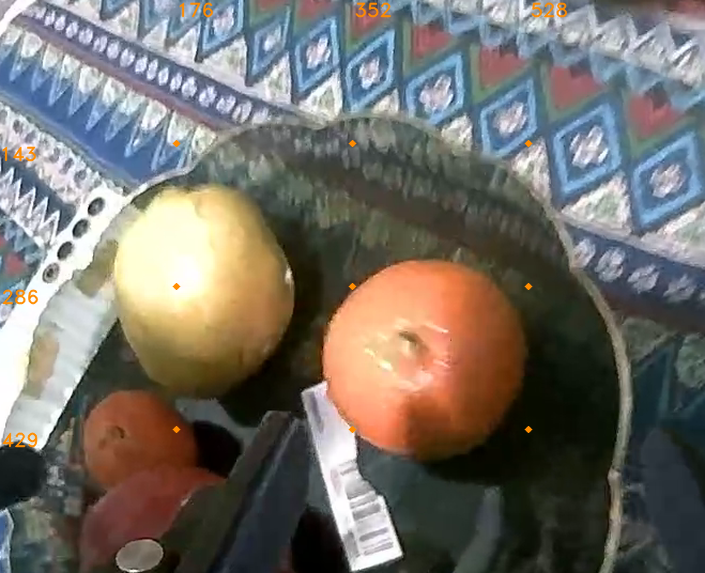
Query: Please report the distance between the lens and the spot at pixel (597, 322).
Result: Looks like 17.1 cm.
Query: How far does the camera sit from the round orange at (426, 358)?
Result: 18.6 cm.
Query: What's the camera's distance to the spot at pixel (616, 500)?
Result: 14.8 cm.
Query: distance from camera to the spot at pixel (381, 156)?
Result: The depth is 27.8 cm.
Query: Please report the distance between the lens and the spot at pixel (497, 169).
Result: The spot at pixel (497, 169) sits about 20.4 cm away.
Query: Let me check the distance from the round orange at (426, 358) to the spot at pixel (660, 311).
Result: Straight line: 8.6 cm.
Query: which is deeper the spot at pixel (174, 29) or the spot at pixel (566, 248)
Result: The more distant is the spot at pixel (174, 29).
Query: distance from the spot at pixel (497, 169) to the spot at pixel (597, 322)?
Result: ~6.1 cm
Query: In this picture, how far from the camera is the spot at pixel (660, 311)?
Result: The spot at pixel (660, 311) sits about 20.6 cm away.
